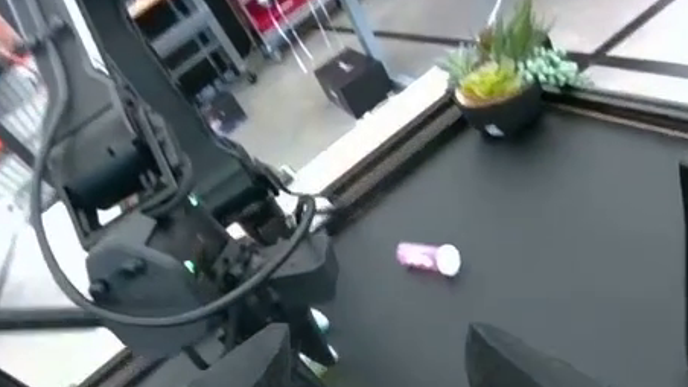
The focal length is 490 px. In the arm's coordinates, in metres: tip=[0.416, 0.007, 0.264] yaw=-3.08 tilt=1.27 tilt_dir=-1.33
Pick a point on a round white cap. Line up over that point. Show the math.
Round white cap: pixel (446, 253)
Spot straight below the gripper: below the picture
Error right in the picture ≈ -0.023 m
Error up in the picture ≈ 0.297 m
Picture right, in the arm's axes = (cos(yaw), sin(yaw)) = (cos(-3.08), sin(-3.08)) = (-0.998, -0.062)
Picture up, in the arm's axes = (-sin(yaw), cos(yaw)) = (0.062, -0.998)
Move = error right × picture right + error up × picture up = -0.023 × (-0.998, -0.062) + 0.297 × (0.062, -0.998) = (0.041, -0.295) m
Target = tip + move = (0.416, 0.007) + (0.041, -0.295) = (0.457, -0.288) m
Length of the move = √(0.041² + (-0.295)²) = 0.298 m
Lined up to begin with (within 0.02 m)? 0.298 ≥ 0.02, so no
